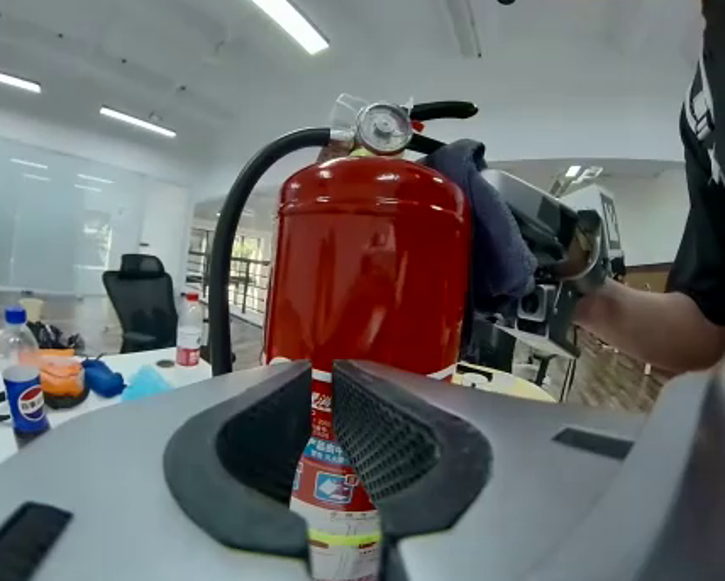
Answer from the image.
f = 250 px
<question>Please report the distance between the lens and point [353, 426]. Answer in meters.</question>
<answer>About 0.107 m from the camera.</answer>
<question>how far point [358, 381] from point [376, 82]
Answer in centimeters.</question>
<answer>Estimated: 363.5 cm.</answer>
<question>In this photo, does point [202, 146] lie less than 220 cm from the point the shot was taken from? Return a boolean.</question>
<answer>False</answer>
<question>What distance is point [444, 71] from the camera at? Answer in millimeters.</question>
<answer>Roughly 2258 mm from the viewpoint.</answer>
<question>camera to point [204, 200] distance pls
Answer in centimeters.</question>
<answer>The camera is 444.3 cm from point [204, 200].</answer>
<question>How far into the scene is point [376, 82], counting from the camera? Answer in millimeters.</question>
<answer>I'd estimate 2591 mm.</answer>
